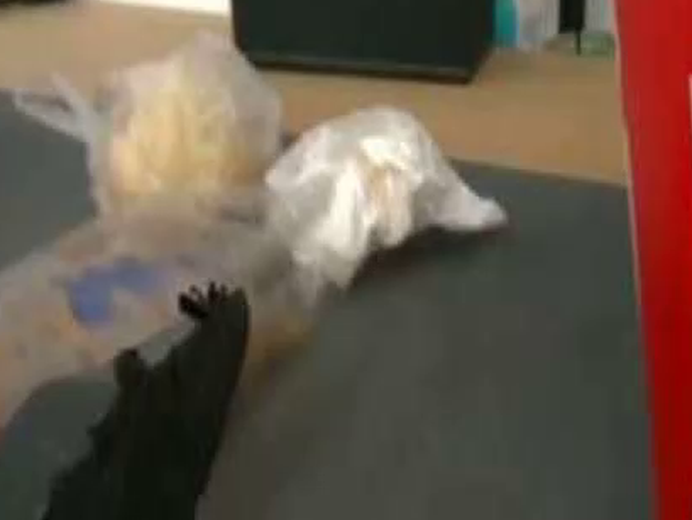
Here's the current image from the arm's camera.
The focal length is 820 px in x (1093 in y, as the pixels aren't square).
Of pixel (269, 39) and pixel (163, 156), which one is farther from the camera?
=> pixel (269, 39)
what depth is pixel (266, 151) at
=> 45.1 cm
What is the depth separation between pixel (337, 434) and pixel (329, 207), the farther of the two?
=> 9.6 cm
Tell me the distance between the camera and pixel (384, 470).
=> 29.9 cm
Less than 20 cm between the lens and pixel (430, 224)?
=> no
